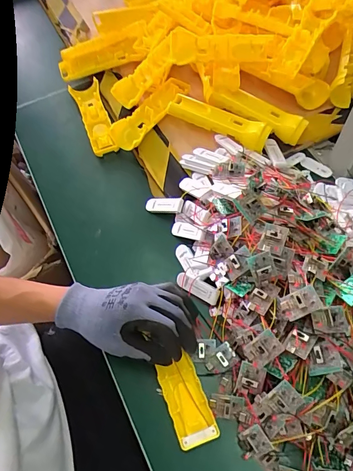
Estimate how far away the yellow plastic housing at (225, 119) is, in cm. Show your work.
Endpoints: (170, 106), (266, 140)
True size: about 16.1 cm
Size in the image = sqrt((266 - 170)^2 + (140 - 106)^2) = 102 px
Focal length: about 370 px
Depth = focal length * true size / size in the image = 370 * 16.1 / 102 = 58.4 cm
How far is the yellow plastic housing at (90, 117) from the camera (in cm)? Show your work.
Endpoints: (93, 78), (117, 151)
True size: about 12.7 cm
Size in the image = sqrt((117 - 93)^2 + (151 - 78)^2) = 77 px
Depth = focal length * true size / size in the image = 370 * 12.7 / 77 = 61.0 cm
